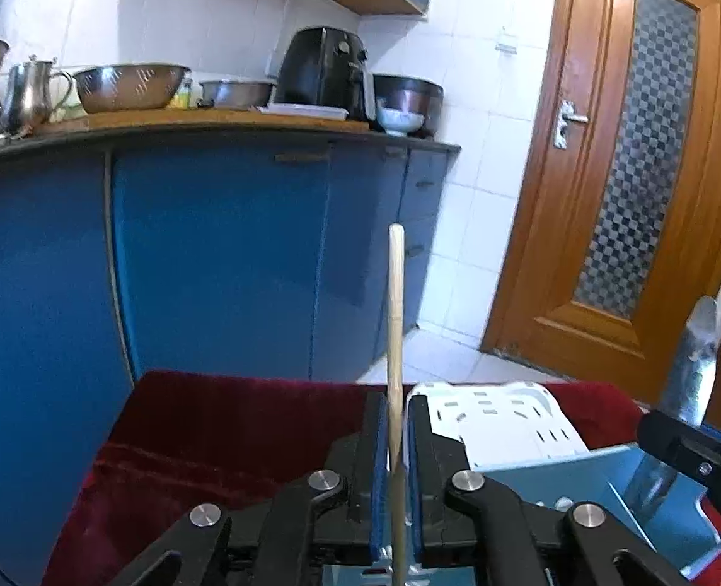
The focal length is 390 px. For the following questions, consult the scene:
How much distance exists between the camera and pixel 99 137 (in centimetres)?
33.0

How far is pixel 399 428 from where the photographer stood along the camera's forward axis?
0.112 metres

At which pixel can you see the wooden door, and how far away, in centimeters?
[645,152], 102.7 centimeters

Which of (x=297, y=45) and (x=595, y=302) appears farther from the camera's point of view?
(x=595, y=302)

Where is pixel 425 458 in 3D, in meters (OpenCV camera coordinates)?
(0.015, 0.040, 0.086)

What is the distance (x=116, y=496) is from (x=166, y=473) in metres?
0.047

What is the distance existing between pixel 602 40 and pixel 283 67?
109.9 centimetres

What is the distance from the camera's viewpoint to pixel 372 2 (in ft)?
3.871

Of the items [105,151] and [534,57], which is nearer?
[105,151]

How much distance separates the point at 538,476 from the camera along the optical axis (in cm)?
12.5

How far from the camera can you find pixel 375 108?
1.069 metres

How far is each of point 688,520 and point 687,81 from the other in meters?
1.505

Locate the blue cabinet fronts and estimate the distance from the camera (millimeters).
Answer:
[229, 265], 611 millimeters

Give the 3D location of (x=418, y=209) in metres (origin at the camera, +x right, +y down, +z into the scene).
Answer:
(0.194, -0.283, 1.282)

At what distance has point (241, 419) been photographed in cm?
31.6

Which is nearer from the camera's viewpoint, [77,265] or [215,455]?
[215,455]

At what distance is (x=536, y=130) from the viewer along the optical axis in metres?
1.203

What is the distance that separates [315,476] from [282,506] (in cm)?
1.2

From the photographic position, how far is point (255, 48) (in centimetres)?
103.1
